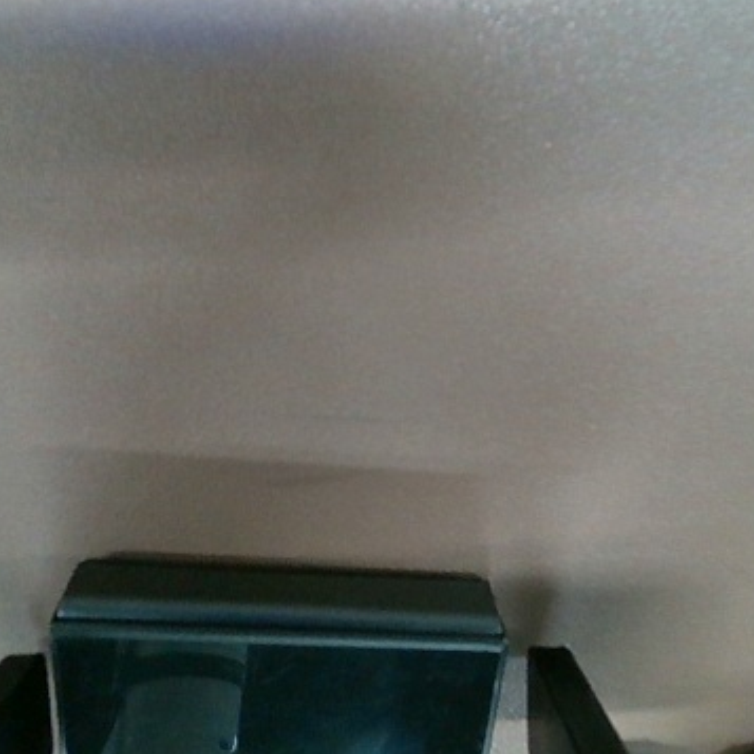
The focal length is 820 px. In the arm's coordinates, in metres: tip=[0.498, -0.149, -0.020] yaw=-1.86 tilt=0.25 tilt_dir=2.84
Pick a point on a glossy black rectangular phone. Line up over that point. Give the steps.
Glossy black rectangular phone: pixel (281, 738)
Where the gripper would land: (289, 666)
Gap right in the image ≈ 0.001 m
Gap up in the image ≈ 0.012 m, after correcting for the viewing angle (in raw pixels, the point is below the landing spot)
Image right, in the arm's axes = (cos(yaw), sin(yaw)) = (cos(-1.86), sin(-1.86)) = (-0.285, -0.958)
Image up, in the arm's axes = (-sin(yaw), cos(yaw)) = (0.958, -0.285)
Move = gap right × image right + gap up × image up = 0.001 × (-0.285, -0.958) + 0.012 × (0.958, -0.285) = (0.011, -0.004) m
Target = tip + move = (0.498, -0.149) + (0.011, -0.004) = (0.509, -0.153) m
Distance to move = √(0.011² + (-0.004)²) = 0.012 m
Lined up already (within 0.02 m)? 0.012 < 0.02, so yes
